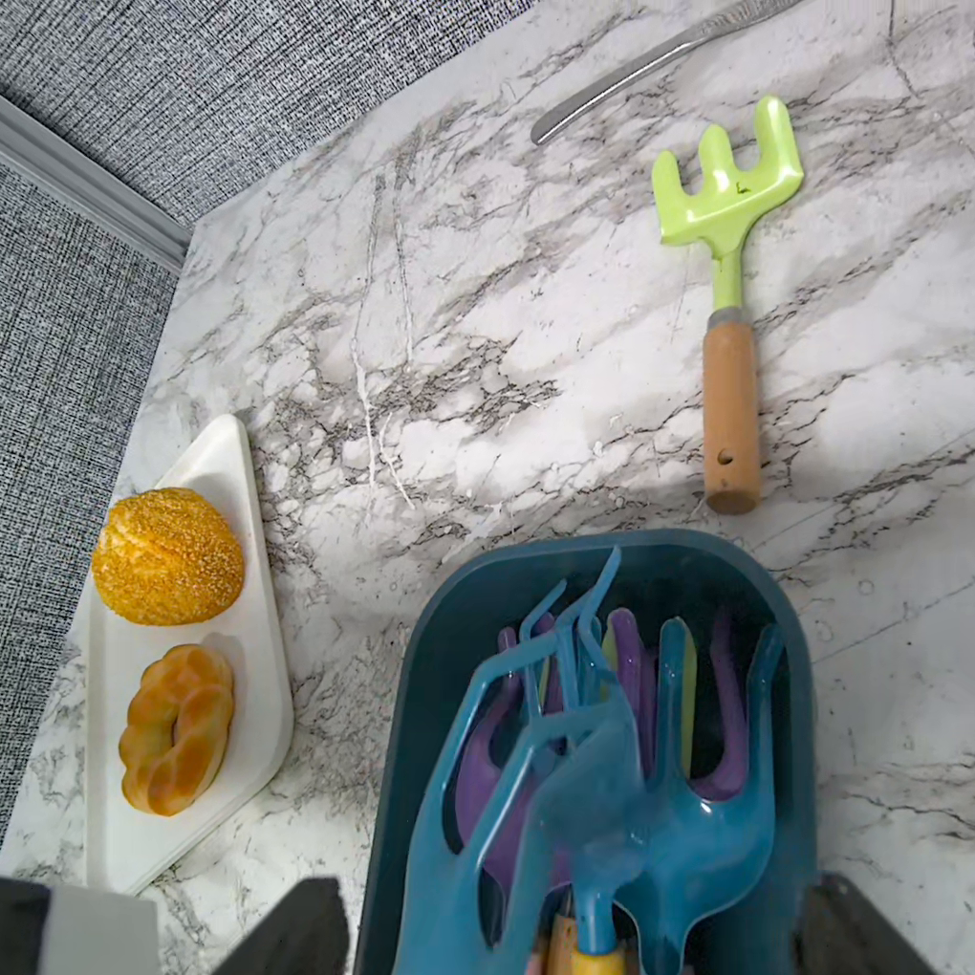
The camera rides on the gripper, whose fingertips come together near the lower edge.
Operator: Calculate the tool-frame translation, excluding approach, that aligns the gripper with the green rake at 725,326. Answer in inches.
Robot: Right 2.7 in / up 1.8 in.
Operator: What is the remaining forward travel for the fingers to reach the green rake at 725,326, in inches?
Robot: Approximately 9.4 in.
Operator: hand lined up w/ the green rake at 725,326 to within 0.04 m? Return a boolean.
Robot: False
